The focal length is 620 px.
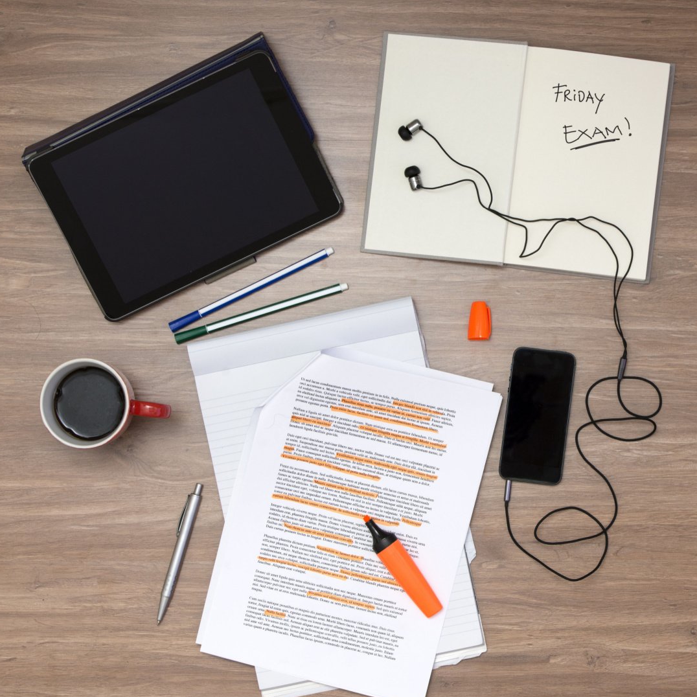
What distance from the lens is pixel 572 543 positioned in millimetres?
807

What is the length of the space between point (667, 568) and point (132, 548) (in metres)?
0.69

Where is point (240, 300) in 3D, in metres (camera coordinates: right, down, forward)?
(-0.14, -0.06, 0.82)

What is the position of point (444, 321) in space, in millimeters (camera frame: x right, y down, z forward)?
(126, -35, 817)

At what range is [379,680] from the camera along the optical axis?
0.80 m

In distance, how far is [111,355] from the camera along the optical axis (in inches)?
32.3

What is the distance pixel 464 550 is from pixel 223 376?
0.38 metres

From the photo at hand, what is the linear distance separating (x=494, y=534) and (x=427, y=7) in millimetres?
693

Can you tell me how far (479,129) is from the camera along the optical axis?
807 millimetres

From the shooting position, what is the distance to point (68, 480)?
819 mm

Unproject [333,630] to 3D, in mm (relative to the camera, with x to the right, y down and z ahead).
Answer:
(-18, 358, 799)

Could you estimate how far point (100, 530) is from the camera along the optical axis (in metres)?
0.82

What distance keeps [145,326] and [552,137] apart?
588mm

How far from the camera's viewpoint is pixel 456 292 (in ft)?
2.68

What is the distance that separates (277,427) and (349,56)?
498 millimetres

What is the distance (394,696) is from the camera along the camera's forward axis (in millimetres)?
794

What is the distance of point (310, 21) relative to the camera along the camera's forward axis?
81cm

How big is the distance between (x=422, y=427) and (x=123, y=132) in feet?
1.75
